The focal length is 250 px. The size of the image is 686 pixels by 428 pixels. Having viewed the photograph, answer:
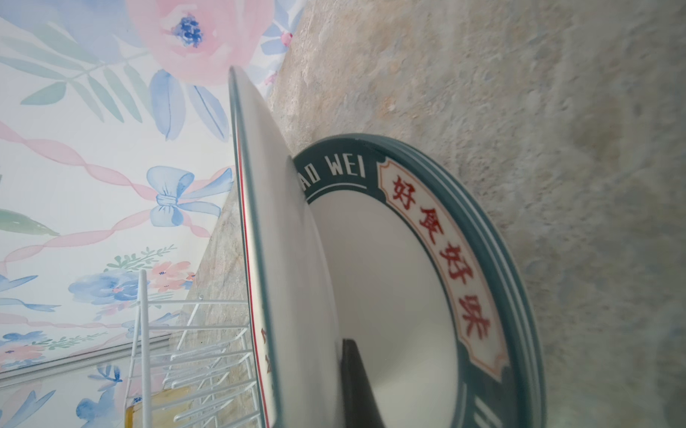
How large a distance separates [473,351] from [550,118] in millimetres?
87

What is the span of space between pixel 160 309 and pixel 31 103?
0.601 meters

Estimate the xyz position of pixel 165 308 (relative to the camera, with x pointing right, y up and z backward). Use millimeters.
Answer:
(-499, -248, -675)

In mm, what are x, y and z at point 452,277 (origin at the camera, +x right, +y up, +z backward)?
(42, -23, -102)

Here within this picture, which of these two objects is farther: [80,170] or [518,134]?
[80,170]

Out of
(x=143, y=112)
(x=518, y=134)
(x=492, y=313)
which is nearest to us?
(x=492, y=313)

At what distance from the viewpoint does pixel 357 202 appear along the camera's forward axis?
0.482 ft

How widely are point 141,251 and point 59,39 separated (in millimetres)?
359

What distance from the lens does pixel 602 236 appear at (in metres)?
0.092

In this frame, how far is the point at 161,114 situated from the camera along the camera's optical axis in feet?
0.955

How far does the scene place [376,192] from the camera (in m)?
0.135

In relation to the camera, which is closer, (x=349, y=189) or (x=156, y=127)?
(x=349, y=189)

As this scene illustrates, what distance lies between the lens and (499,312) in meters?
0.081

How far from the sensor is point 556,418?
9.9 centimetres

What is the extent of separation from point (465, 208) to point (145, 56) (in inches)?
12.84

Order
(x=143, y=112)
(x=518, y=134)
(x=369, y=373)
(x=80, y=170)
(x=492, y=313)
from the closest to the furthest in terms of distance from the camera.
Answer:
(x=492, y=313), (x=518, y=134), (x=369, y=373), (x=143, y=112), (x=80, y=170)

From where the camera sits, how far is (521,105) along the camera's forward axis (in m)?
0.109

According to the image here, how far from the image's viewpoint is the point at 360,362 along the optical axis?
0.080 m

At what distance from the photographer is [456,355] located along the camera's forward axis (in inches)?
4.07

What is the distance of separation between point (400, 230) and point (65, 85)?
0.352 m

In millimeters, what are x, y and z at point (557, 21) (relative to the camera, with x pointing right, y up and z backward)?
(81, 69, -102)

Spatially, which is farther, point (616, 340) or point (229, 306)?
point (229, 306)

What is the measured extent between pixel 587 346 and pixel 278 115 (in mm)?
273
